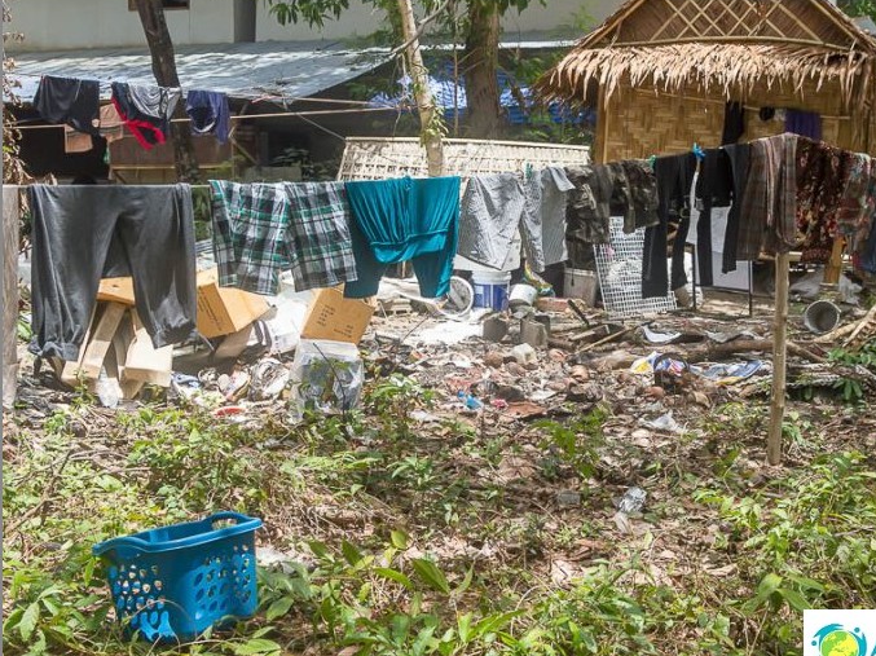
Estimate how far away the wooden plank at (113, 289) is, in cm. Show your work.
Edge pixels: (97, 294), (134, 294)
Physical span ≈ 25.0 cm
Apparent span = 134 − 97 = 37 px
Focal length ≈ 1130 px
Distance = focal length × physical span ÷ apparent span = 1130 × 25.0 ÷ 37 = 763.5 cm
